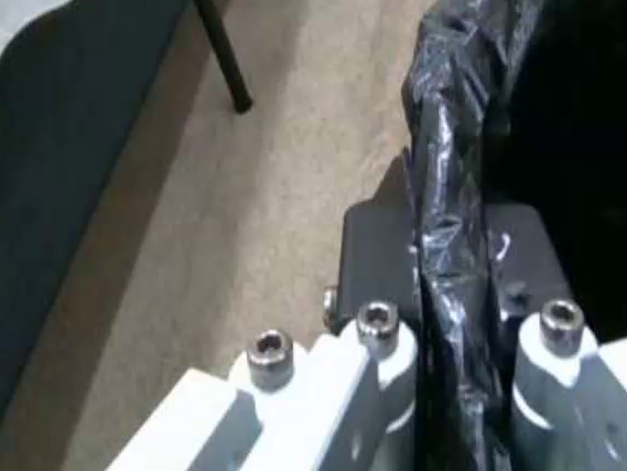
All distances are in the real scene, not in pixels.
Prompt: How long would a straight line from point (299, 445) to point (271, 185) be?
Response: Best guess: 25.7in.

Prompt: Point (515, 334) — depth?
Response: I'd say 3.5in.

Prompt: How far is point (157, 61) from where the picture was taken?
Response: 22.1in.

Prompt: How far is point (276, 166) from me, looking through this camera?
Response: 28.8in.

Prompt: what is distance of point (119, 253) to the camera
Response: It's 29.0in away.

Prompt: Let me know the depth of point (271, 185).
Response: 28.3in or so.

Prompt: What distance is there between point (276, 166) and point (515, 334)?
Response: I'd say 25.8in.

